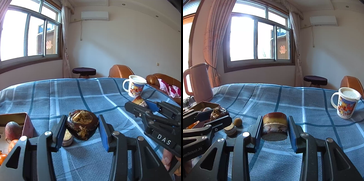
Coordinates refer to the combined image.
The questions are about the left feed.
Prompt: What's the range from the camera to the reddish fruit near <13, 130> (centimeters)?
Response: It's about 10.7cm away.

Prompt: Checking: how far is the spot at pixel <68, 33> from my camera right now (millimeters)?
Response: It's 2139mm away.

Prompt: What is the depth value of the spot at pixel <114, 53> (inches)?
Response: I'd estimate 87.2in.

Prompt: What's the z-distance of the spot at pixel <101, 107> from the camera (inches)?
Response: About 11.8in.

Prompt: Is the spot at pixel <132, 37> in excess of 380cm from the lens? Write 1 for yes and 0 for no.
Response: 0

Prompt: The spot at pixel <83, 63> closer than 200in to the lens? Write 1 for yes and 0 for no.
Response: 1

